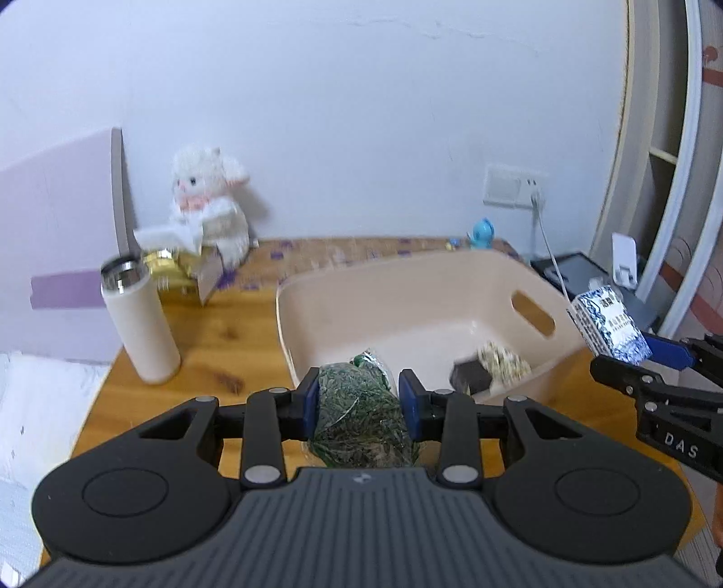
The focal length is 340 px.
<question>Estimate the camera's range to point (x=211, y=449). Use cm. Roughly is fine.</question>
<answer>8cm.</answer>
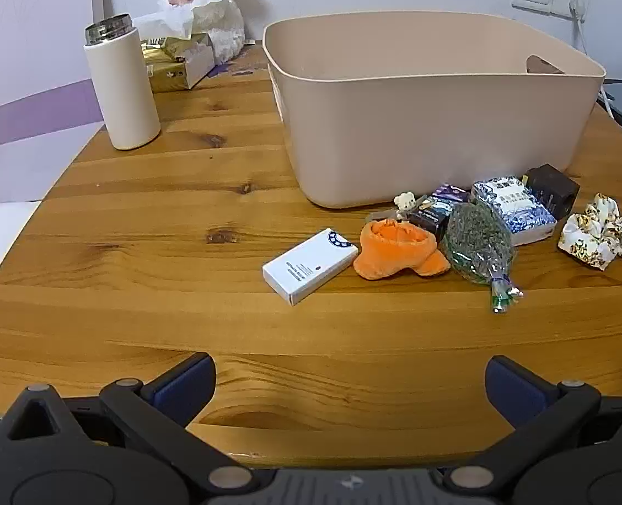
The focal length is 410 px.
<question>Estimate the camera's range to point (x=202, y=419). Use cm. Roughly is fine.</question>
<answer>21cm.</answer>
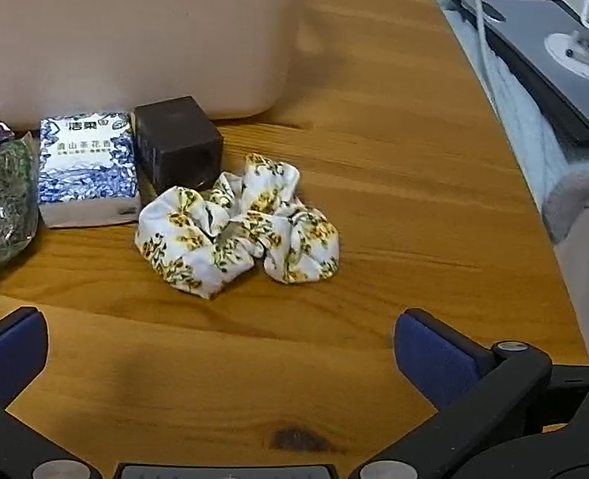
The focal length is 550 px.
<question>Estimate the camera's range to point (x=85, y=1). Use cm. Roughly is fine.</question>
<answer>22cm.</answer>
